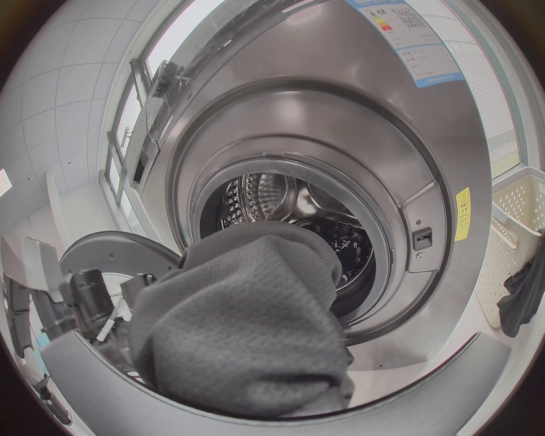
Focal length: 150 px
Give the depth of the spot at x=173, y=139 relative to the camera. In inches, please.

About 7 inches.

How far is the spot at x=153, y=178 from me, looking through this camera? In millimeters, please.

Maybe 239 millimeters.

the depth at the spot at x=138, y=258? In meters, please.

0.23 meters.

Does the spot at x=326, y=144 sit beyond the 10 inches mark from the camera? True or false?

false

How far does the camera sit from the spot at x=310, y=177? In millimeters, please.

I'd say 133 millimeters.

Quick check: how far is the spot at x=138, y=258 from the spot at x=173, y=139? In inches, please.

Roughly 9 inches in a straight line.

